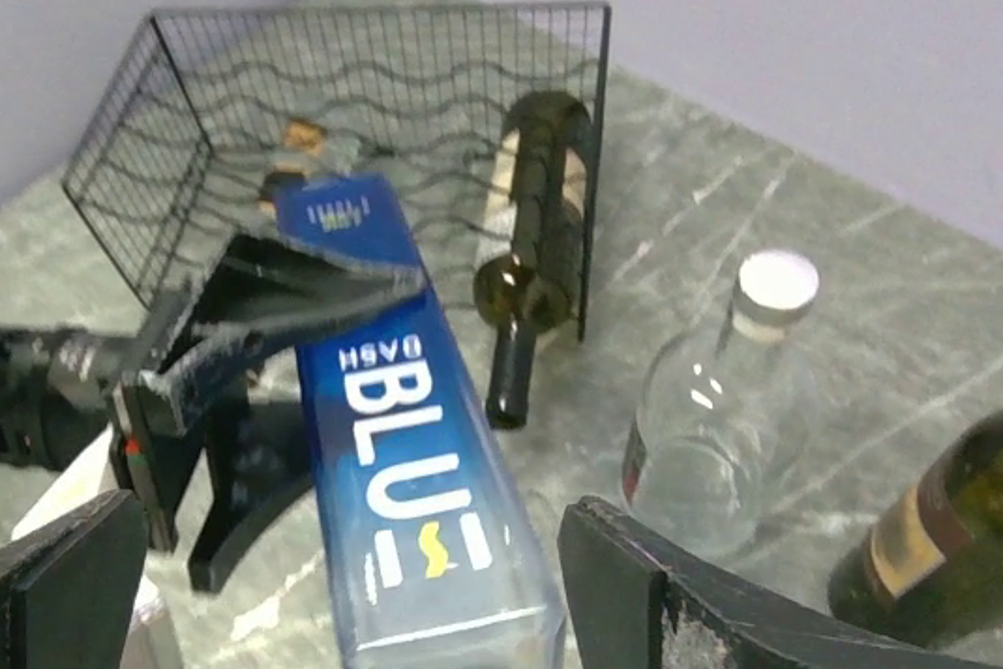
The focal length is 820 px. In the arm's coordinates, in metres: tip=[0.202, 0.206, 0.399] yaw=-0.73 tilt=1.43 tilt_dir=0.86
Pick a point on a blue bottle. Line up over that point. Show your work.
Blue bottle: at (449, 611)
Where the gripper would land: (403, 633)
Offset right in the picture ≈ 0.012 m
Offset up in the picture ≈ 0.005 m
Picture right, in the arm's axes = (cos(yaw), sin(yaw)) = (cos(-0.73), sin(-0.73)) = (0.745, -0.667)
Picture up, in the arm's axes = (-sin(yaw), cos(yaw)) = (0.667, 0.745)
Move = offset right × picture right + offset up × picture up = 0.012 × (0.745, -0.667) + 0.005 × (0.667, 0.745) = (0.012, -0.004) m
Goal = tip + move = (0.202, 0.206) + (0.012, -0.004) = (0.214, 0.202) m
Length of the move = √(0.012² + (-0.004)²) = 0.013 m
Lined up already (within 0.02 m)? 0.013 < 0.02, so yes
